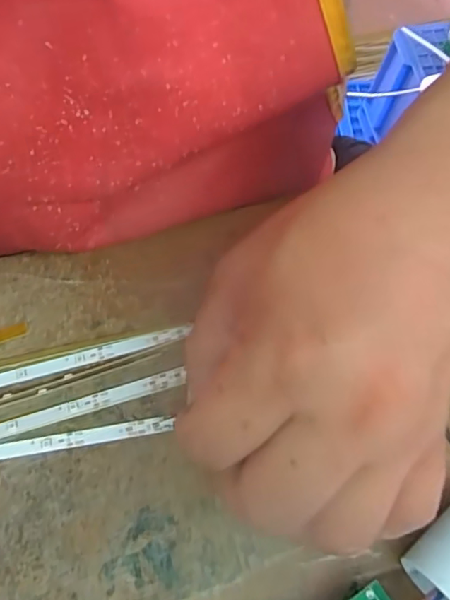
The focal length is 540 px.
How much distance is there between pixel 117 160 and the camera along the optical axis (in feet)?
0.656

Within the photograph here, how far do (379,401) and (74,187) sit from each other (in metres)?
0.131

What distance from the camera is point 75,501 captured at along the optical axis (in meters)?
0.214

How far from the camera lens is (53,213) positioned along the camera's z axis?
8.38 inches

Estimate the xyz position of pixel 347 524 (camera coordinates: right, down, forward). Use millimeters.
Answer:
(37, 67, 173)

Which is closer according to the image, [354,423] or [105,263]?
[354,423]

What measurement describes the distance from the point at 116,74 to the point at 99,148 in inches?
1.14

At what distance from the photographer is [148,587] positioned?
20.6 cm

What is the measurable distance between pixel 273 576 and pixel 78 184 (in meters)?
0.164

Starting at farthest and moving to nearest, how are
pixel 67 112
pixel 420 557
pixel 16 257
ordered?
pixel 16 257 > pixel 420 557 > pixel 67 112

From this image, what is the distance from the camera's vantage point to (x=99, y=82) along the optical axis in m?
0.175

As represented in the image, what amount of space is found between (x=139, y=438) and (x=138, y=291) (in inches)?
2.57

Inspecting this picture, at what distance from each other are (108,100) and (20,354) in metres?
0.118

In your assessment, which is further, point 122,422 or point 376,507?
point 122,422

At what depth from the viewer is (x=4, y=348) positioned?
233 millimetres

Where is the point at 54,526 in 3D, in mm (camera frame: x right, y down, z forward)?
(-66, 87, 210)

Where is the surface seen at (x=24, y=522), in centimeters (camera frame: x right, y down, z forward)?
(-7.8, 8.6, 20.9)

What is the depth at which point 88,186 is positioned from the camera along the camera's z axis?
0.202 metres

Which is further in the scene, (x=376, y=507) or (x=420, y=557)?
(x=420, y=557)

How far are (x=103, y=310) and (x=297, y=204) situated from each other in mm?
106

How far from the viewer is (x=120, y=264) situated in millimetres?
251

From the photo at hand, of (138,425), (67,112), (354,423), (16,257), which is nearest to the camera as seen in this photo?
(354,423)

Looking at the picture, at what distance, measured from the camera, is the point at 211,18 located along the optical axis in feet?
0.597
